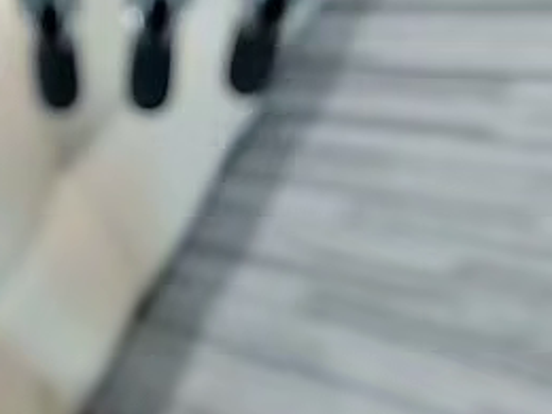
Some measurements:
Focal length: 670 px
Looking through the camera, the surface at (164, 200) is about 63 cm away.
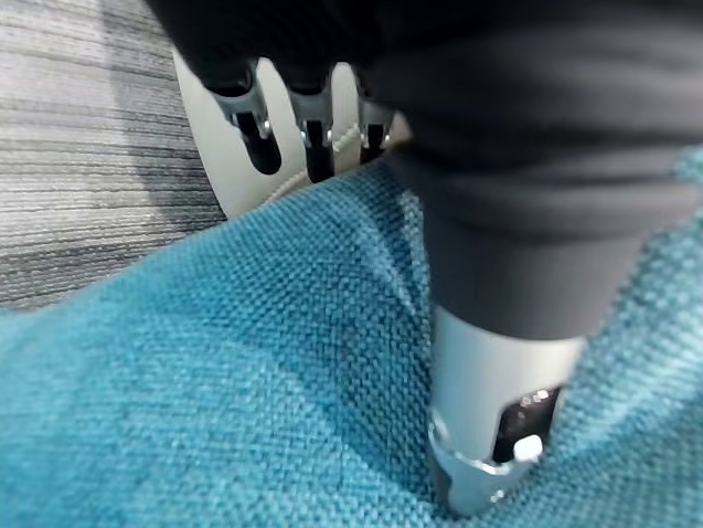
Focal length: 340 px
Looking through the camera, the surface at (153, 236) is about 38 cm away.
